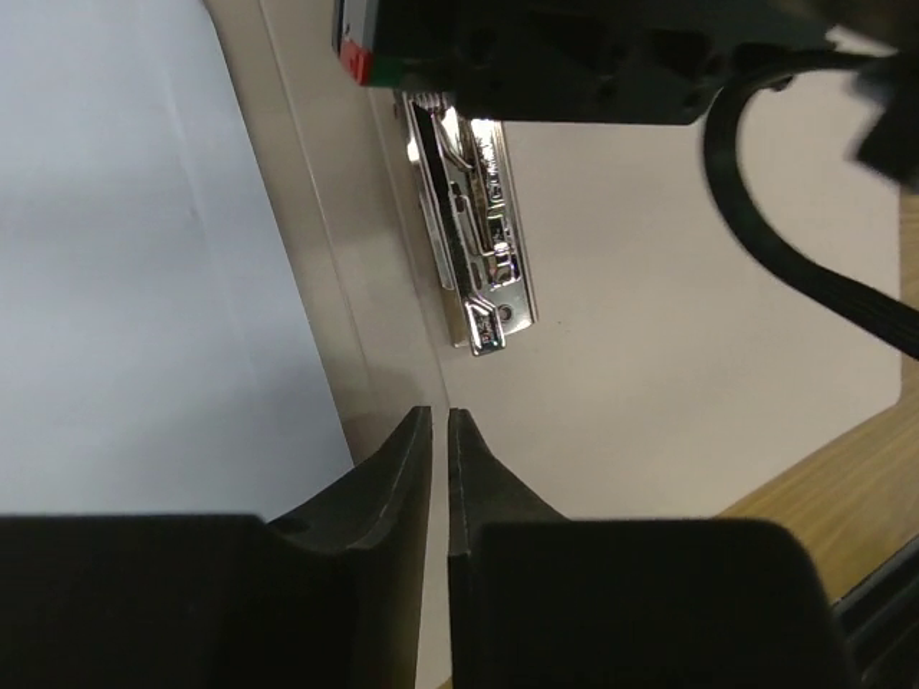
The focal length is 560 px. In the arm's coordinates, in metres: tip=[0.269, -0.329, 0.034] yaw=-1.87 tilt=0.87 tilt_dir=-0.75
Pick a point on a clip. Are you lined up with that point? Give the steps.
Clip: pixel (470, 237)
Spot straight below the gripper: (416, 410)
Gap right in the picture ≈ 0.015 m
Gap up in the picture ≈ 0.050 m
Picture right, in the arm's axes = (cos(yaw), sin(yaw)) = (cos(-1.87), sin(-1.87)) = (-0.295, -0.956)
Picture up, in the arm's axes = (-sin(yaw), cos(yaw)) = (0.956, -0.295)
Move = gap right × picture right + gap up × picture up = 0.015 × (-0.295, -0.956) + 0.050 × (0.956, -0.295) = (0.043, -0.029) m
Goal = tip + move = (0.269, -0.329) + (0.043, -0.029) = (0.312, -0.358) m
Distance to move = √(0.043² + (-0.029)²) = 0.052 m
Lined up (within 0.02 m)? 0.052 ≥ 0.02, so no
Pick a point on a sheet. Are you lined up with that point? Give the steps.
Sheet: pixel (129, 259)
Spot straight below the gripper: (416, 410)
Gap right in the picture ≈ -0.070 m
Gap up in the picture ≈ 0.042 m
Picture right, in the arm's axes = (cos(yaw), sin(yaw)) = (cos(-1.87), sin(-1.87)) = (-0.295, -0.956)
Picture up, in the arm's axes = (-sin(yaw), cos(yaw)) = (0.956, -0.295)
Move = gap right × picture right + gap up × picture up = -0.070 × (-0.295, -0.956) + 0.042 × (0.956, -0.295) = (0.061, 0.055) m
Goal = tip + move = (0.269, -0.329) + (0.061, 0.055) = (0.330, -0.274) m
Distance to move = √(0.061² + 0.055²) = 0.082 m
Lined up (within 0.02 m)? 0.082 ≥ 0.02, so no
